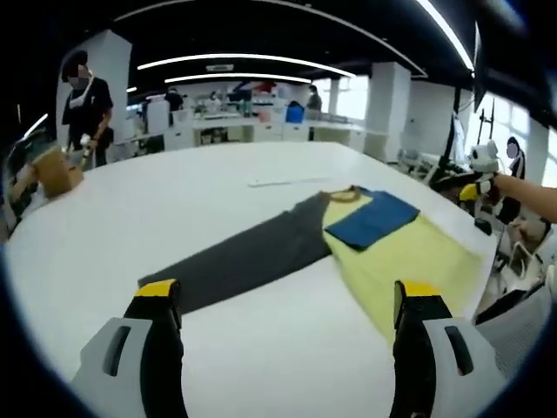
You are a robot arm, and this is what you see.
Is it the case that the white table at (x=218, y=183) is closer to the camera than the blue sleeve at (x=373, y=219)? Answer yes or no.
no

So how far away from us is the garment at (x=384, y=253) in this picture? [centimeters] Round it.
~30 centimeters

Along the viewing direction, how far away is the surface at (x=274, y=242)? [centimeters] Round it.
~32 centimeters

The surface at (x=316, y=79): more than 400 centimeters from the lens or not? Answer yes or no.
yes

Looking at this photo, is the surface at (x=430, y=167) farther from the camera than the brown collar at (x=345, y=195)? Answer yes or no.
yes

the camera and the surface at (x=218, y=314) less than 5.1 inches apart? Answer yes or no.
no

